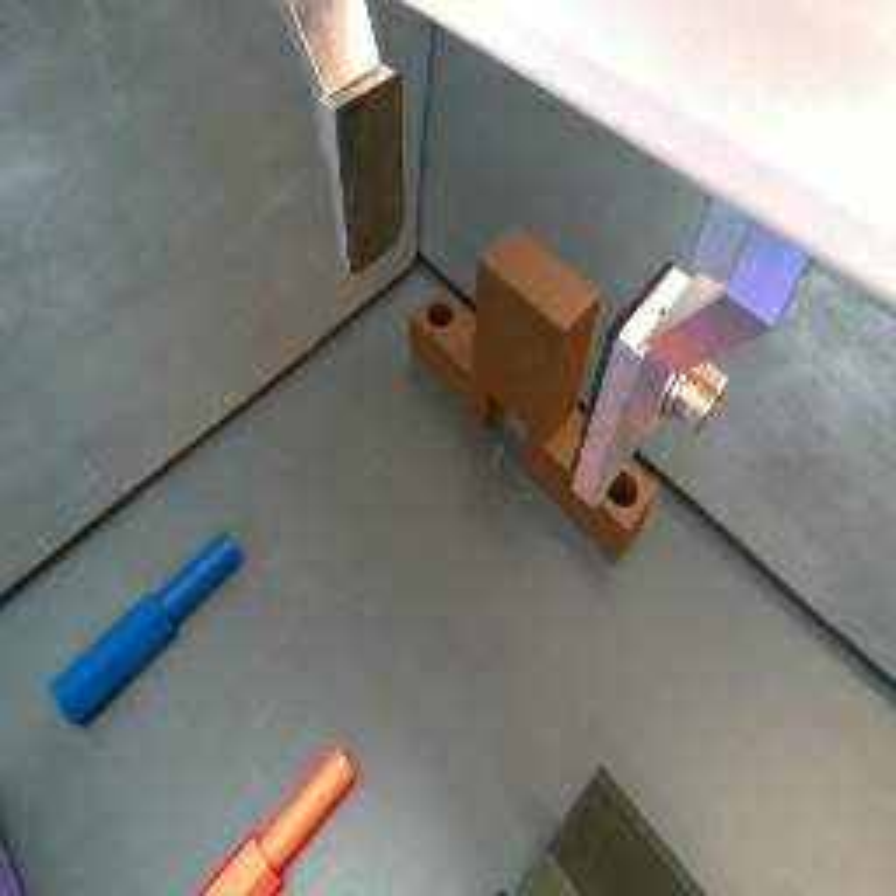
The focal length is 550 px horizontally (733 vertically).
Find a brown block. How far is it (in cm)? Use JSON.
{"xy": [537, 316], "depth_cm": 28.0}
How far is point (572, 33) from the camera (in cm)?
7.3
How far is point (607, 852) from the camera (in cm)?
23.3
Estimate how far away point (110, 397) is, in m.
0.328
